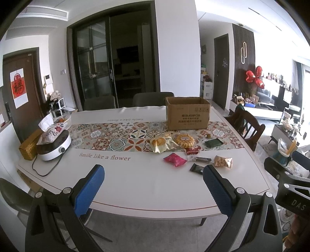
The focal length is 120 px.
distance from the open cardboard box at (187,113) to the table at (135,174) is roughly 0.39 metres
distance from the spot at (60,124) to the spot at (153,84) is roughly 1.47 metres
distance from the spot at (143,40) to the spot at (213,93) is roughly 2.88 metres
